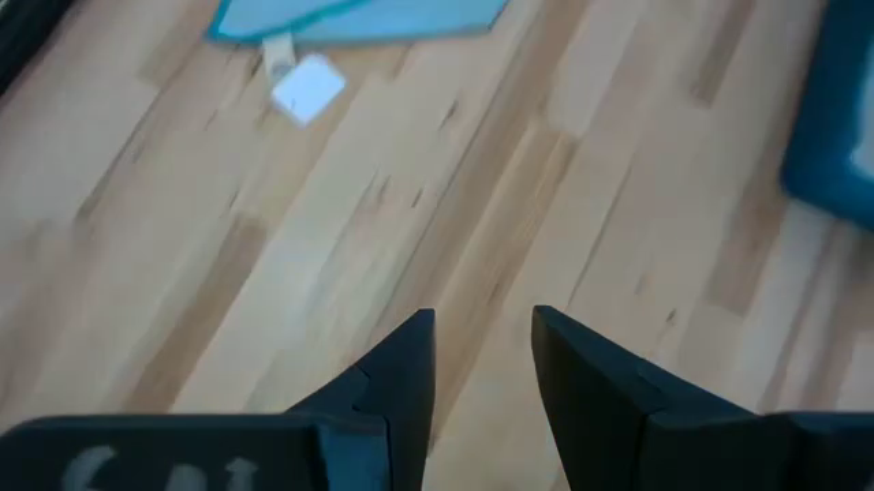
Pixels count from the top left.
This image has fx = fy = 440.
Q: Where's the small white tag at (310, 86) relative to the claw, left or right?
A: left
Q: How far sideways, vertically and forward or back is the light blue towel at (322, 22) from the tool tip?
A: left by 0.106 meters, then up by 0.107 meters, then forward by 0.295 meters
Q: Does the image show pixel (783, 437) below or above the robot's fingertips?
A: below
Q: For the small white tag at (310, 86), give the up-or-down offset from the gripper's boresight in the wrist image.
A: up by 0.058 meters
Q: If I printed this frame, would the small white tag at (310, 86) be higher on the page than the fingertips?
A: yes
